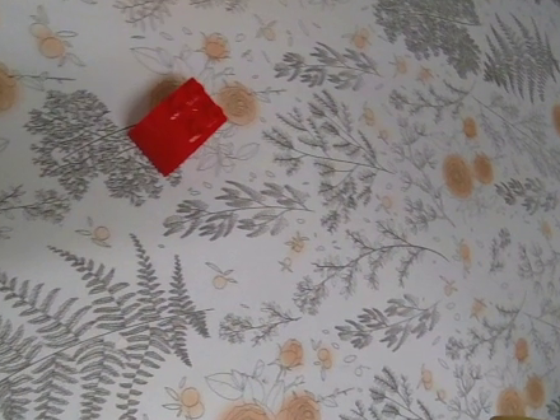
How long is the red lego, measured along its longest visible side? I need it in centimeters. Roughly is fine. Digits only.
Answer: 5
Before I do anything, I need to know how wide the red lego is. I need it in centimeters. Roughly is fine. Digits only.
Answer: 3
